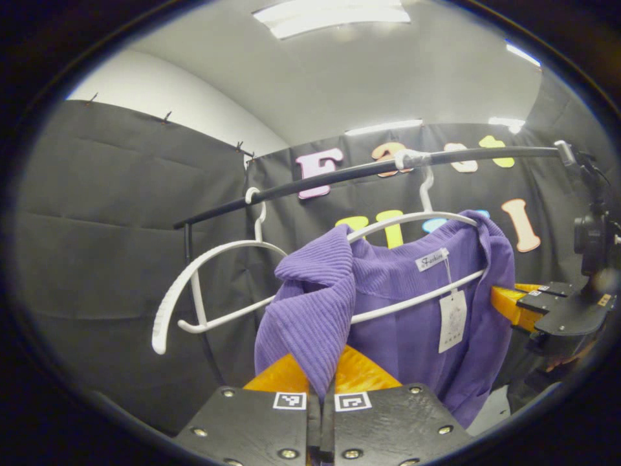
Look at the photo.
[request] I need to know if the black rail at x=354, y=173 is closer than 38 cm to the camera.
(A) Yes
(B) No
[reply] A
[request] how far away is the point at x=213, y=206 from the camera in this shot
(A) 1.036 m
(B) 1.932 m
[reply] A
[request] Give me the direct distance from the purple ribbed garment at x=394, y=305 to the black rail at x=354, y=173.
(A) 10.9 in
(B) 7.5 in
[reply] B
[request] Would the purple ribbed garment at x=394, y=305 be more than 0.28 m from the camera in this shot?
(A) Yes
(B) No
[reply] B
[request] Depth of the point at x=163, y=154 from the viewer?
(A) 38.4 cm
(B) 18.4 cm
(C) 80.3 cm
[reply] C
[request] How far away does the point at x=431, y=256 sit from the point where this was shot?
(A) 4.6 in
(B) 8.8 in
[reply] B
